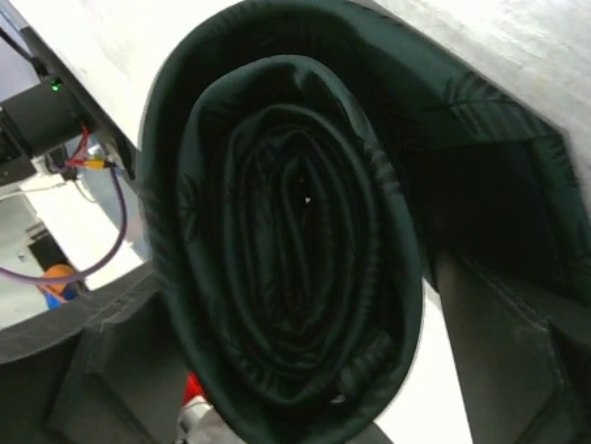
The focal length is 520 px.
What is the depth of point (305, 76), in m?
0.111
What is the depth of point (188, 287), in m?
0.107
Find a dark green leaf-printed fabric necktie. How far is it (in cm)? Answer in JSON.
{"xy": [312, 129], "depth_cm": 11.8}
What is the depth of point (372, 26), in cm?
11.6
